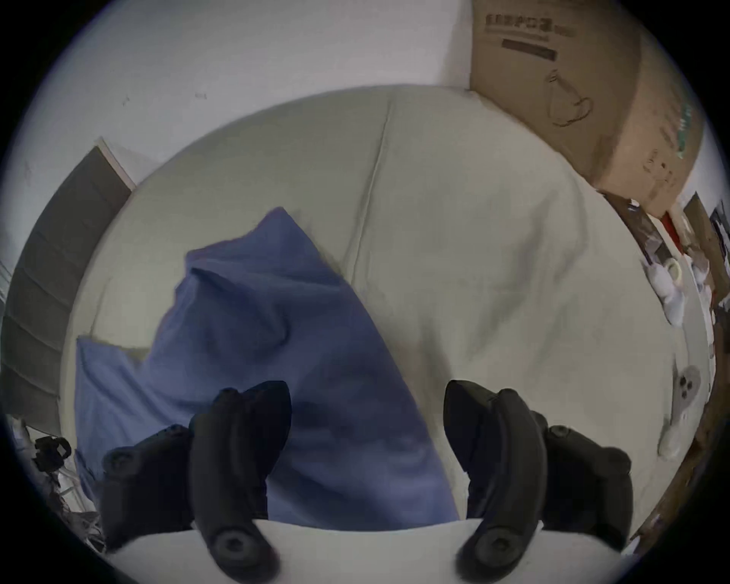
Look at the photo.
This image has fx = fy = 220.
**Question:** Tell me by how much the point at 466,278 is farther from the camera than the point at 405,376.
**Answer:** 2.4 cm

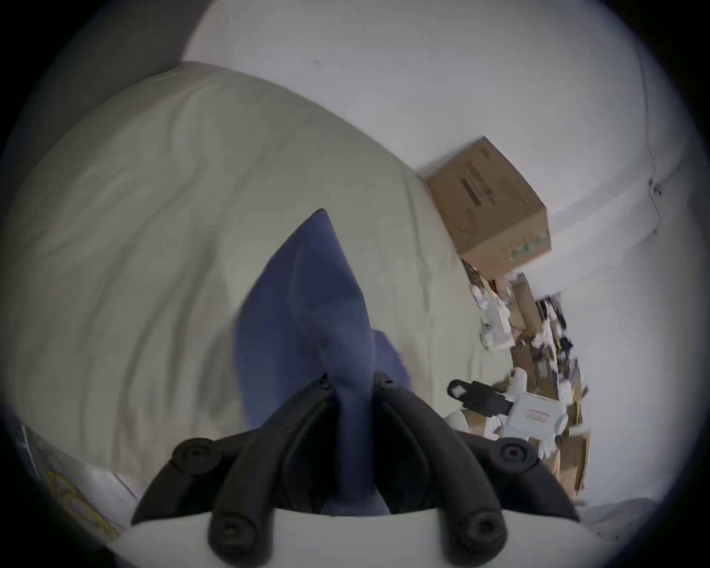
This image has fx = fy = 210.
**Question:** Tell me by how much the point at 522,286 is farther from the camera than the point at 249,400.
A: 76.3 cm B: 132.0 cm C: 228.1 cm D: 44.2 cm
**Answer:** B

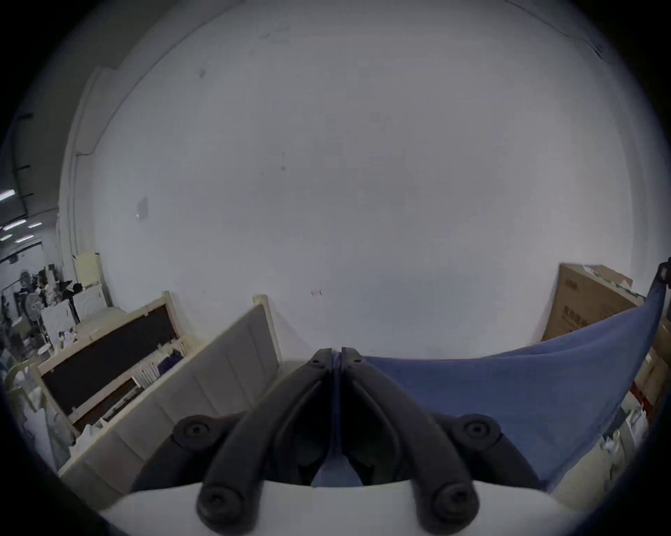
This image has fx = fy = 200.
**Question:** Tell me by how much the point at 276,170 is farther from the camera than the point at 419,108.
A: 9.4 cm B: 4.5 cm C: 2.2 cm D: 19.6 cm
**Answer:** D

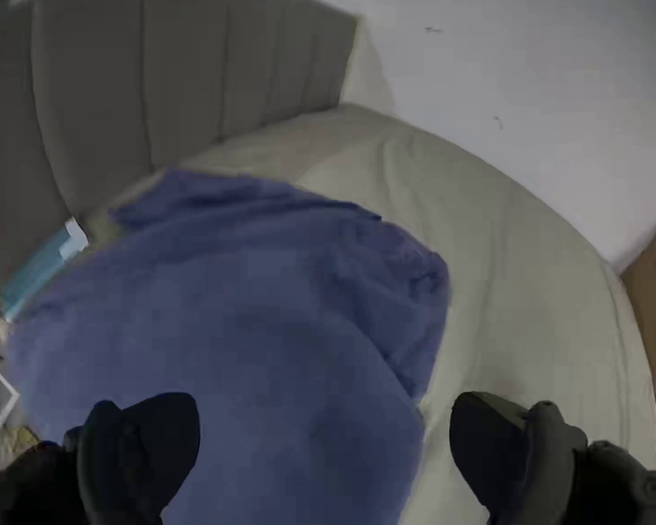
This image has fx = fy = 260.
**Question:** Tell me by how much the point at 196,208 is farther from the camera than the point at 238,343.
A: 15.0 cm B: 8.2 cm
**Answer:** B

